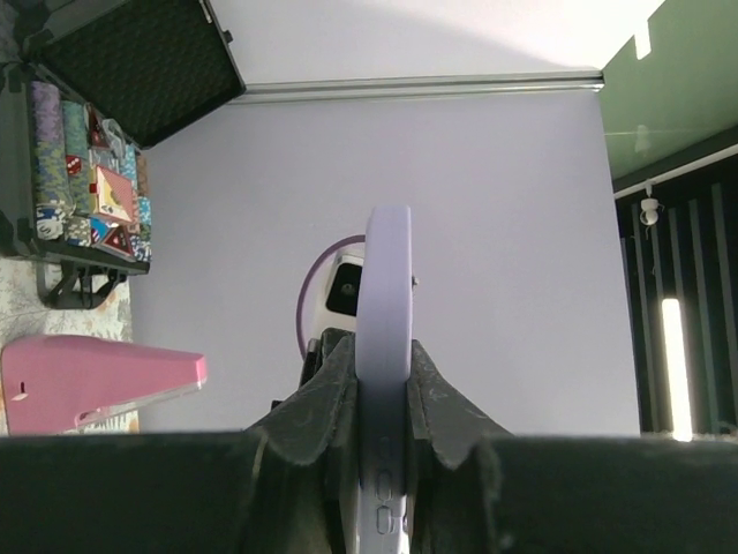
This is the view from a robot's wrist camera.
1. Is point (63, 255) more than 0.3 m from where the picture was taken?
yes
